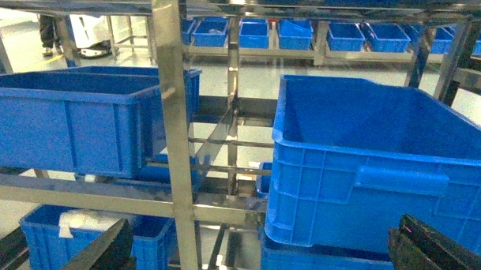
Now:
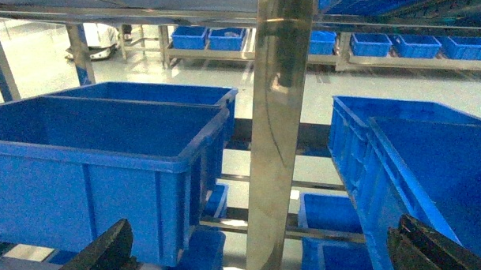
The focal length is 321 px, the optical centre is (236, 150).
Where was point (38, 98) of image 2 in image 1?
[30, 73]
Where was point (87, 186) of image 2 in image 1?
[67, 118]
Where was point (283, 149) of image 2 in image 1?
[176, 71]
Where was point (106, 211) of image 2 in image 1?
[81, 137]
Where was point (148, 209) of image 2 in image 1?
[110, 133]
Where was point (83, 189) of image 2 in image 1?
[64, 119]
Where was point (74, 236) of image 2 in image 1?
[59, 158]
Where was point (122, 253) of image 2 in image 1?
on the gripper
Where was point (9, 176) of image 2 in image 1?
[12, 113]
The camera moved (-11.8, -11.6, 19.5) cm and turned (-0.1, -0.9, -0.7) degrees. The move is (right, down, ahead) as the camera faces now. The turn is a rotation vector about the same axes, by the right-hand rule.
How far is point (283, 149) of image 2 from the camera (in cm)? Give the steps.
In image 1: (176, 71)
Lens distortion: small
With the camera's turn undone = (176, 71) rotated by (0.1, 0.9, 0.7) degrees = (182, 70)
Disparity in x = 182 - 283 = -101 px
Pixels from centre = 182 - 236 = -54 px
Depth = (focal length * move right - pixels from centre * move ahead) / disparity = (321 * (-11.8) - (-54) * 19.5) / (-101) = (-3787.8 - (-1053)) / (-101) = -2734.8 / (-101) = 27.1 cm
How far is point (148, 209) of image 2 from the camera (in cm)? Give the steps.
In image 1: (110, 133)
Lens distortion: small
With the camera's turn undone = (110, 133) rotated by (0.1, 0.9, 0.7) degrees = (116, 131)
Disparity in y = 131 - 209 = -78 px
Pixels from centre = 131 - 150 = -19 px
Depth = (focal length * move down - pixels from centre * move ahead) / disparity = (321 * (-11.6) - (-19) * 19.5) / (-78) = (-3723.6 - (-370.5)) / (-78) = -3353.1 / (-78) = 43.0 cm
